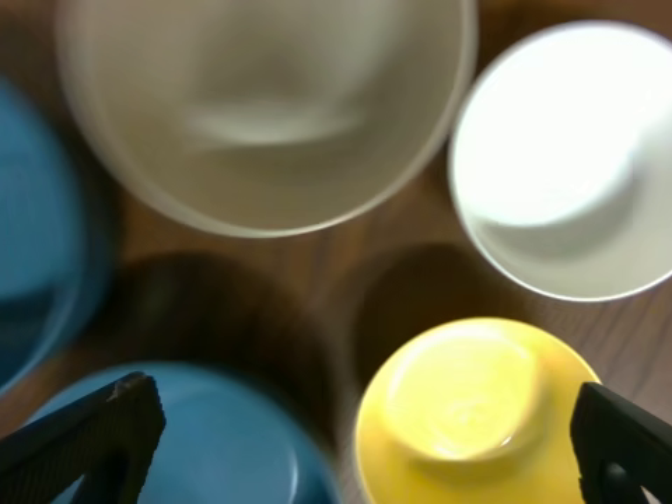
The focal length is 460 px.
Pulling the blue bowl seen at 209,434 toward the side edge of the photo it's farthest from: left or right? right
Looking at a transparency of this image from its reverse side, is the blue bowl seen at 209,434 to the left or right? right
